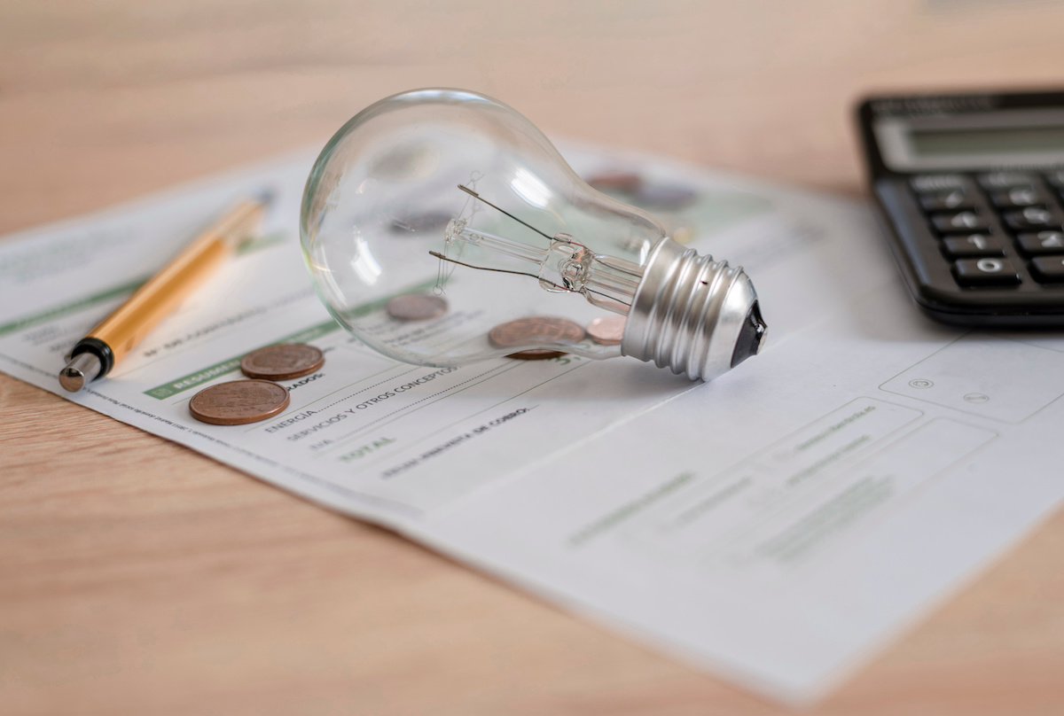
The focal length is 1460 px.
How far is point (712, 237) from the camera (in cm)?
39.9
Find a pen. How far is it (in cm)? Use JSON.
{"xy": [158, 296], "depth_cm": 35.2}
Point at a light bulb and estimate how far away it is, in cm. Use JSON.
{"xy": [501, 245], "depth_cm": 31.7}
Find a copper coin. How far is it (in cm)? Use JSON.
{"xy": [238, 402], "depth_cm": 30.5}
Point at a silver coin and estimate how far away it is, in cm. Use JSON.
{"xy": [664, 196], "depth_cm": 43.1}
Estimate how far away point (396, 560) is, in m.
0.26
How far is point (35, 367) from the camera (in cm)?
33.1
